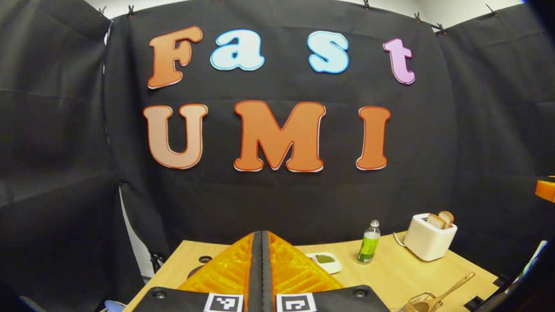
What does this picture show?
It shows a gripper with orange fingers facing a wooden table that holds a toaster, a bottle and other items, with large letters spelling "Fast UMI" on a black curtain behind.
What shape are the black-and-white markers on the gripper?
The markers on the gripper are square.
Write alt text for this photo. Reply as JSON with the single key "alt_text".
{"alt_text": "An orange and black gripper in front of a wooden table with a bottle and a white toaster, with colourful letters on a black curtain behind."}
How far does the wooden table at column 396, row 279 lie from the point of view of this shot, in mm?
522
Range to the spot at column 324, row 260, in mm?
709
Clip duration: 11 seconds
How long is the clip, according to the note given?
The clip is 11 seconds long.
